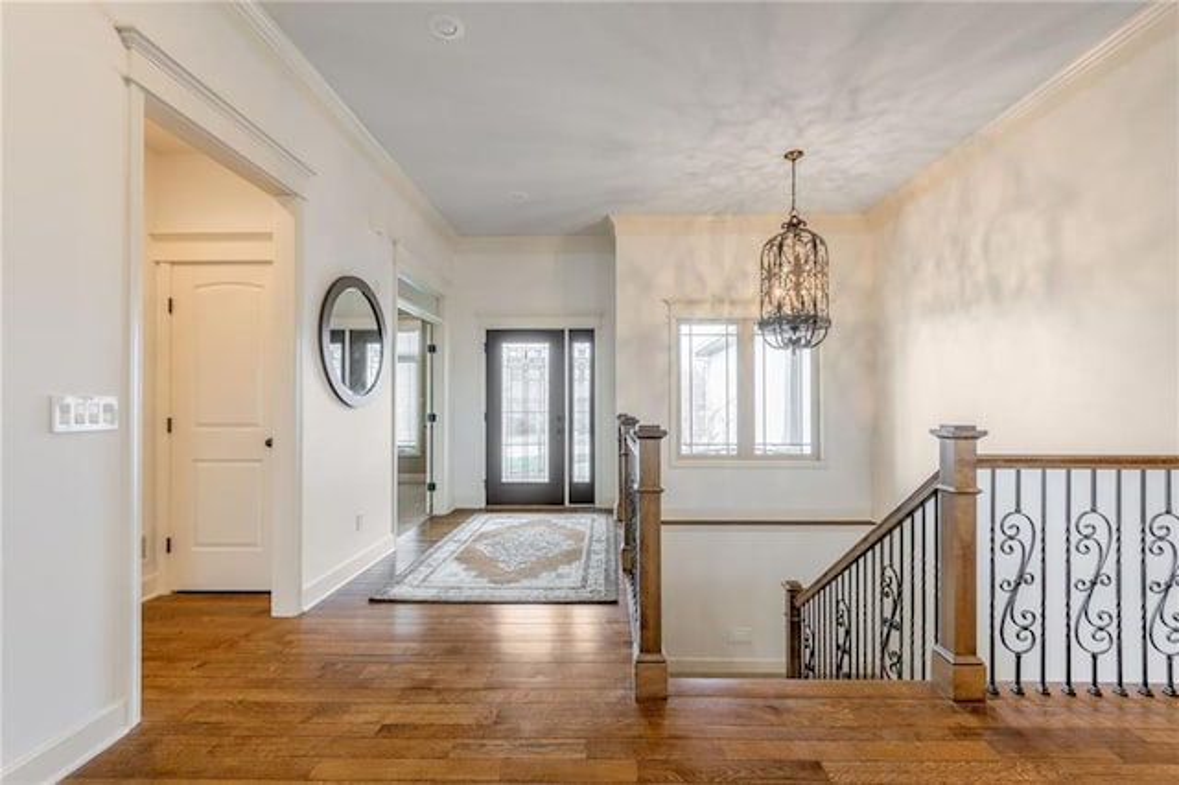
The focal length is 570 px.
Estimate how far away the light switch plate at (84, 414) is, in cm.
185.9
